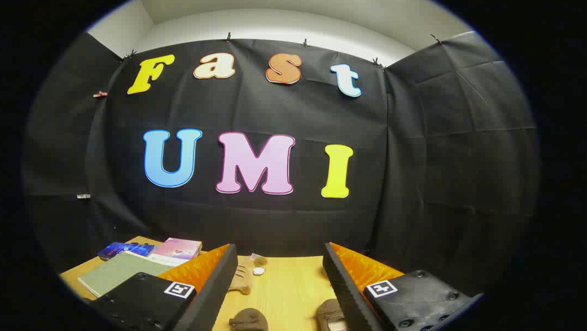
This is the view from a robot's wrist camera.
[request] Guess how far pixel 182,177 is from the lens. Give it in centimeters. Return JSON.
[reply] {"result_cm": 73.5}
[request] Which would the camera see as farther away: the pink book near 177,249 or pixel 397,114? Return JSON.
[reply] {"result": "pixel 397,114"}
[request] Does the gap between the lens and the small tan toy near 244,275 exceed 35 centimeters? Return JSON.
[reply] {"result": true}
[request] Taking depth into account, what's the distance between the counter near 284,286 and the pink book near 177,249? Give it in centimeters. Return JSON.
[reply] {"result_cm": 42.6}
[request] The small tan toy near 244,275 to pixel 373,129, how far? Give it in centimeters. Return JSON.
[reply] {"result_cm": 102.5}
